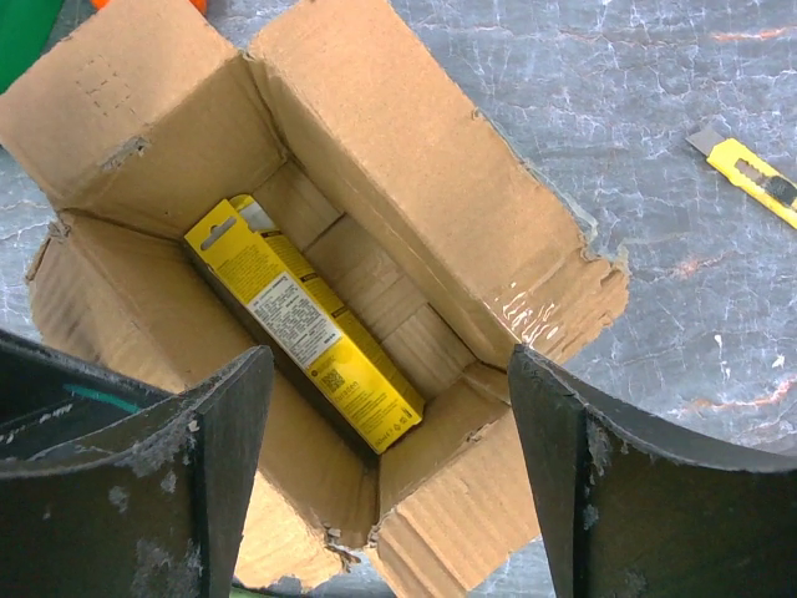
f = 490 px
1. If the slim yellow carton at pixel (237, 239) were dragged vertically to the bottom of the photo, would the bottom-right quarter contain it?
no
2. If I flick the slim yellow carton at pixel (237, 239) sideways toward whichever left-or-right border of the image is farthest, does it go left or right?
right
